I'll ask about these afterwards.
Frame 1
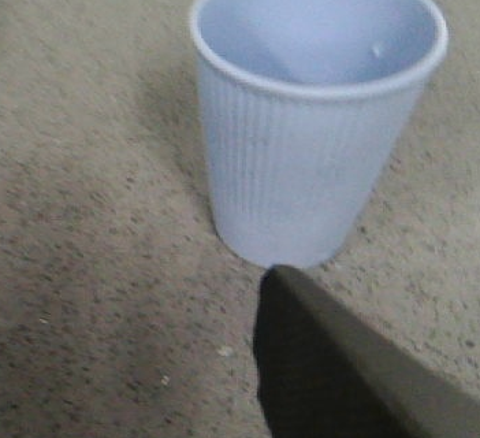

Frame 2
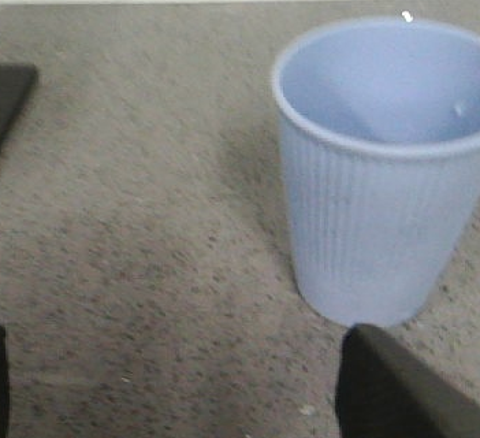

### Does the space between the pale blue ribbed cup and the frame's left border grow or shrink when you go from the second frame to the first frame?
shrink

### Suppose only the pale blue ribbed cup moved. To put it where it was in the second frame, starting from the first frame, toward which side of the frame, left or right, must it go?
right

